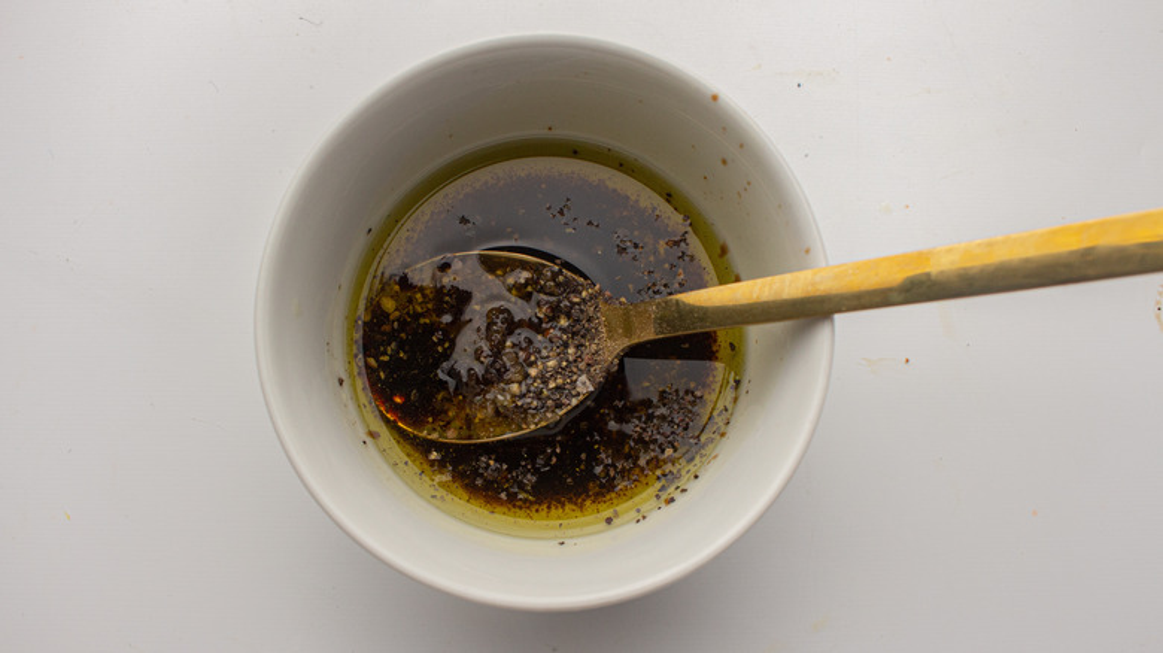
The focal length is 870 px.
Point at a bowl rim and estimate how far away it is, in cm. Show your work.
Pixel: (267, 328)
Opposite edges: (419, 64), (621, 601)
Size in the image = √((621 − 419)² + (601 − 64)²) = 574 px
Real size ≈ 11.0 cm
Depth = focal length × real size ÷ size in the image = 870 × 11.0 ÷ 574 = 16.7 cm
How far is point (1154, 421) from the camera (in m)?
0.232
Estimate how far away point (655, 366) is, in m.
0.218
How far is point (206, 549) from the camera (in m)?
0.221
